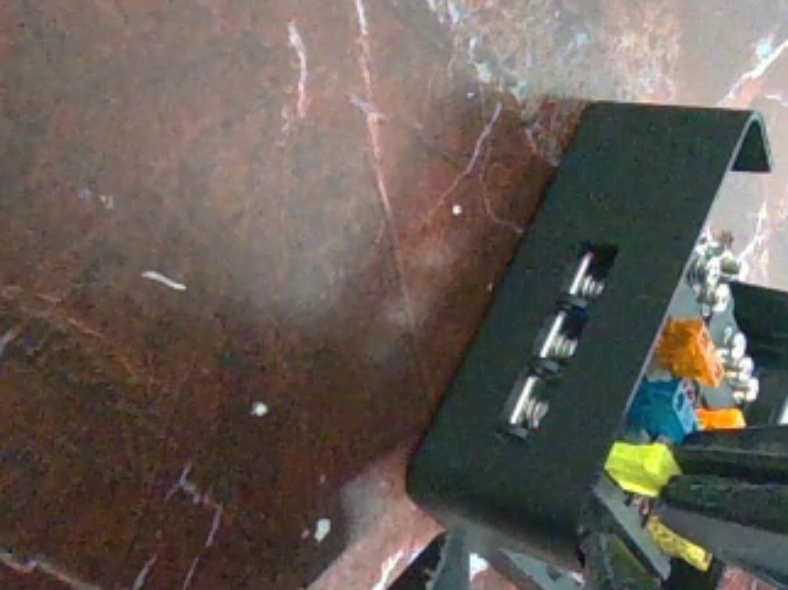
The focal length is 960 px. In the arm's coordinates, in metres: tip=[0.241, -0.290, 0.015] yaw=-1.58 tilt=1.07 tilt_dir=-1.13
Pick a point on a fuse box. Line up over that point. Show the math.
Fuse box: pixel (561, 339)
Where the gripper would land: (488, 543)
Error right in the image ≈ 0.027 m
Error up in the image ≈ 0.025 m
Image right, in the arm's axes = (cos(yaw), sin(yaw)) = (cos(-1.58), sin(-1.58)) = (-0.009, -1.000)
Image up, in the arm's axes = (-sin(yaw), cos(yaw)) = (1.000, -0.009)
Move = error right * image right + error up * image up = 0.027 * (-0.009, -1.000) + 0.025 * (1.000, -0.009) = (0.025, -0.027) m
Target = tip + move = (0.241, -0.290) + (0.025, -0.027) = (0.266, -0.317) m
Length of the move = sqrt(0.025^2 + (-0.027)^2) = 0.037 m
Lined up to begin with (within 0.02 m)? 0.037 >= 0.02, so no
